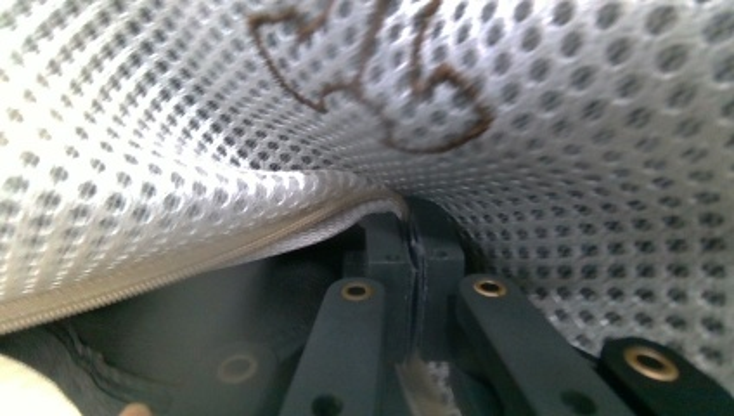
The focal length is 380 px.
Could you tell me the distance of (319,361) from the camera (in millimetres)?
54
